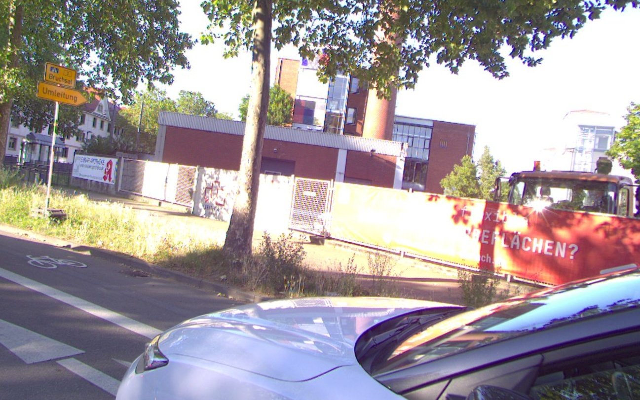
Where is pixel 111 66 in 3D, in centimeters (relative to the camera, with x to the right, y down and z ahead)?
(-891, -549, 1996)

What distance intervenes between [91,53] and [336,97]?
4689 cm

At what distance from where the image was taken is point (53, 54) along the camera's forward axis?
4781 centimetres

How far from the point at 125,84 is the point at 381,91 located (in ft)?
39.4

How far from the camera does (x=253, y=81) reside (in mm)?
7984

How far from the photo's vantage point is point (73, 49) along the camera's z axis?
18.0 meters

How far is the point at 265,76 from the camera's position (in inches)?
314

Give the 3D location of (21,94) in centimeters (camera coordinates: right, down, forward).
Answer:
(-957, -324, 1481)

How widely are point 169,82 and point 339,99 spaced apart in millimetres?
46502

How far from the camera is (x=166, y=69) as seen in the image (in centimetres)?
1938

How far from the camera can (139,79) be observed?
20398 millimetres

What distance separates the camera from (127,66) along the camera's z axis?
1896 cm

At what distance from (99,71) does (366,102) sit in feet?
133

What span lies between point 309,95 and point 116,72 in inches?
1398

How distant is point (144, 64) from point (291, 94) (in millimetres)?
43907

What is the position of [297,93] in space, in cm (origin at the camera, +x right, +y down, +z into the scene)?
(-261, -1141, 5417)

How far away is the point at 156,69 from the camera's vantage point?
19215 millimetres

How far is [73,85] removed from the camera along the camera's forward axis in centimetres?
1067
